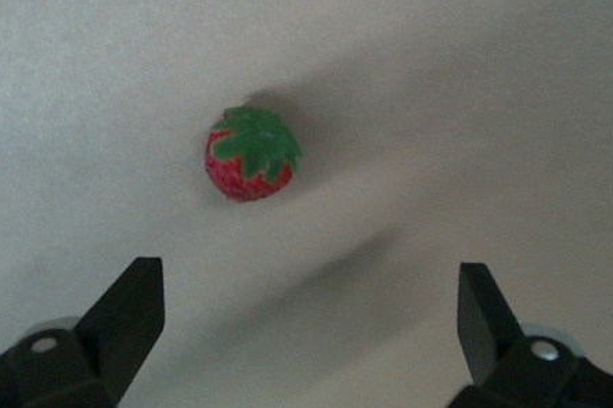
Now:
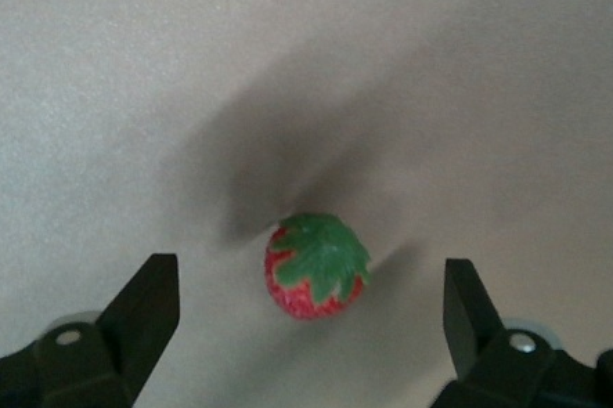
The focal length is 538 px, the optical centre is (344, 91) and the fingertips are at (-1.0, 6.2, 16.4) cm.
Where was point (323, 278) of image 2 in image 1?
[254, 157]
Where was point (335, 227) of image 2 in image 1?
[272, 119]
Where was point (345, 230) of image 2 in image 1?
[281, 124]
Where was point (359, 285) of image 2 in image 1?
[287, 173]
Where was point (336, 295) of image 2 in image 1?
[264, 174]
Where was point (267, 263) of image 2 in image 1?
[207, 141]
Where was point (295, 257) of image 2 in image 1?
[232, 137]
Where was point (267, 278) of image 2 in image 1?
[206, 154]
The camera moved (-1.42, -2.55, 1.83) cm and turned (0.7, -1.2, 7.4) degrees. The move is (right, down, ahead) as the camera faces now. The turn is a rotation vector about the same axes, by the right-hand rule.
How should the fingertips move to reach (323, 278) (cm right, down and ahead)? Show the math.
In image 1: (254, 157)
Lens distortion: small
Without the rotation = (254, 157) rotated by (-0.7, 1.2, -7.4) degrees = (275, 174)
Disparity in y = 174 - 278 = -104 px
Pixels from centre = 174 - 91 = 83 px
Depth = (focal length * move down - pixels from centre * move ahead) / disparity = (538 * (-2.55) - 83 * 1.83) / (-104) = (-1371.9 - 151.89) / (-104) = -1523.79 / (-104) = 14.7 cm
Right of the camera = (x - centre x) * depth / focal length = (323 - 344) * 14.7 / 538 = -0.6 cm
Down from the camera = (y - centre y) * depth / focal length = (278 - 91) * 14.7 / 538 = 5.1 cm
Offset = (right, down, depth) - fingertips = (-0.6, 5.1, 14.7) - (-1.0, 6.2, 16.4) = (0.4, -1.1, -1.7) cm
Would closing now pinch that exact spot? maybe
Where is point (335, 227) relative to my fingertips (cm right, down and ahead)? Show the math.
In image 1: (272, 119)
Lens distortion: small
Without the rotation = (272, 119) rotated by (-0.7, 1.2, -7.4) degrees = (288, 134)
Disparity in y = 134 - 227 = -93 px
Pixels from centre = 134 - 91 = 43 px
Depth = (focal length * move down - pixels from centre * move ahead) / disparity = (538 * (-2.55) - 43 * 1.83) / (-93) = (-1371.9 - 78.69) / (-93) = -1450.59 / (-93) = 15.6 cm
Right of the camera = (x - centre x) * depth / focal length = (335 - 344) * 15.6 / 538 = -0.3 cm
Down from the camera = (y - centre y) * depth / focal length = (227 - 91) * 15.6 / 538 = 3.9 cm
Offset = (right, down, depth) - fingertips = (-0.3, 3.9, 15.6) - (-1.0, 6.2, 16.4) = (0.7, -2.3, -0.8) cm
Would closing now pinch that exact spot? no
